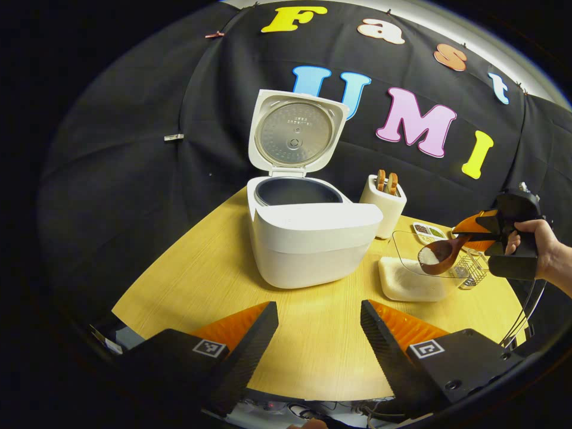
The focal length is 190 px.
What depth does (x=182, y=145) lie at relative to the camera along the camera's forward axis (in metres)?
0.745

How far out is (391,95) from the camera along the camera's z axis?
1.795 feet

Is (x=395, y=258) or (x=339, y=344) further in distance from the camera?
(x=395, y=258)

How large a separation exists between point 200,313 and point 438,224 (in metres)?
1.067

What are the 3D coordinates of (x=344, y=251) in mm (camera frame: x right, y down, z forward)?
(100, 72, 312)

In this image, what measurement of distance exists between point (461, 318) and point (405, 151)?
29.05 inches

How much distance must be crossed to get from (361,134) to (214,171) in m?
0.677

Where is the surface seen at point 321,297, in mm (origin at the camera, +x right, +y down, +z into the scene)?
(66, 192, 348)

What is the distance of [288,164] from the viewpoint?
0.504 meters

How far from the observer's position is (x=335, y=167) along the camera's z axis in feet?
2.465

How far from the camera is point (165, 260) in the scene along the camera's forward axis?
38.4 centimetres

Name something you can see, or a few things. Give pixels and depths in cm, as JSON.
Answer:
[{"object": "rice tray", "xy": [405, 286], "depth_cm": 32.8}, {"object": "white rice cooker", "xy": [310, 238], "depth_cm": 27.4}]

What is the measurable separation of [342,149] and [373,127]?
0.571 ft

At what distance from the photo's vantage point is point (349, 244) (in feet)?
0.998

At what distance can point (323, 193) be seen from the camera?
483 millimetres

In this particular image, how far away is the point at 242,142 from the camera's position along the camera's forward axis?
760 mm

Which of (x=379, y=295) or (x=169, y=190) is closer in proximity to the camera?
(x=379, y=295)

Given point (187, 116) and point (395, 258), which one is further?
point (187, 116)
